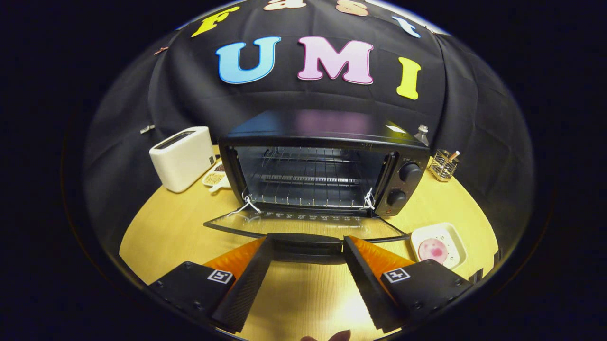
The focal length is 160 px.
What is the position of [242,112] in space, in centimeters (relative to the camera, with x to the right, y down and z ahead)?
(-32.0, -35.9, 64.9)

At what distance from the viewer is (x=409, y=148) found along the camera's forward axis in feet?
0.637

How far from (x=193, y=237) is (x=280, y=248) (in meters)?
0.264

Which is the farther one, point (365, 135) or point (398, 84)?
point (398, 84)

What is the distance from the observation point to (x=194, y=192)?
1.264 ft

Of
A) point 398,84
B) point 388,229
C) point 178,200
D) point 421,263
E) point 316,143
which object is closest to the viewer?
point 421,263

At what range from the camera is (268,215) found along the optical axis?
12.44 inches

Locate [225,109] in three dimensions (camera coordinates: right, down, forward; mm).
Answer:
(-406, -385, 625)

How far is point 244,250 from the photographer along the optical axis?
4.24 inches

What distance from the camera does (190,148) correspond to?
14.37 inches

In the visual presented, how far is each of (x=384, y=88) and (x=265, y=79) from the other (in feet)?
1.874

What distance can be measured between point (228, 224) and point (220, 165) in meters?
0.287

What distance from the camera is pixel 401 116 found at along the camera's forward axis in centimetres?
66.7

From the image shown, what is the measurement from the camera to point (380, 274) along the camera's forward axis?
0.069m

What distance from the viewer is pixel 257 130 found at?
228 mm

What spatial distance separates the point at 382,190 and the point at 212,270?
0.903 ft

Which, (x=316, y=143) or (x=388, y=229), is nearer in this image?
(x=316, y=143)
